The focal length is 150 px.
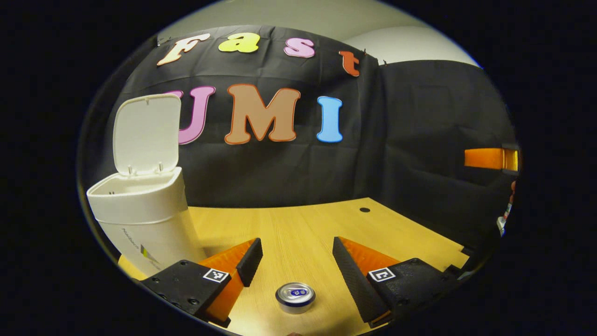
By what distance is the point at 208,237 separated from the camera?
0.359 m

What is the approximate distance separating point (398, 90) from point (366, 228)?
879mm

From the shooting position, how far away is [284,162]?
0.711 meters

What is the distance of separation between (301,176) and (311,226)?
330 mm

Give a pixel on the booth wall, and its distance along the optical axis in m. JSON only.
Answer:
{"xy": [419, 140], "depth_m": 0.597}

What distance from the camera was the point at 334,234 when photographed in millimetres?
443

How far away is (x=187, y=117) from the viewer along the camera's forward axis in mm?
488

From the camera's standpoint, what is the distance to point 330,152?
2.534ft

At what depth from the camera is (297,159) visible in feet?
2.395

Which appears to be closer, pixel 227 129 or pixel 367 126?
pixel 227 129

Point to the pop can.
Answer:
(295, 296)

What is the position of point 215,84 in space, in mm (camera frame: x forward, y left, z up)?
(488, 377, 439)

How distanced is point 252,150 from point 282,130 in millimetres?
174

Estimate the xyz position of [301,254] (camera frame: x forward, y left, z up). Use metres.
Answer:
(0.344, -0.007, -0.264)

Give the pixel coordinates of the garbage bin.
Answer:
[145,214]

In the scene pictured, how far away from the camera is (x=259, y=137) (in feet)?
2.089

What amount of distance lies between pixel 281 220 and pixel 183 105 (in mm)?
716

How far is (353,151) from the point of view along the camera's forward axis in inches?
31.41

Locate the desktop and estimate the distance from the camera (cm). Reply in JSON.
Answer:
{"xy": [316, 228], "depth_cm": 47.9}

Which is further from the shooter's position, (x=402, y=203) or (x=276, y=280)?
(x=402, y=203)

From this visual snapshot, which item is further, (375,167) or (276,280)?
(375,167)
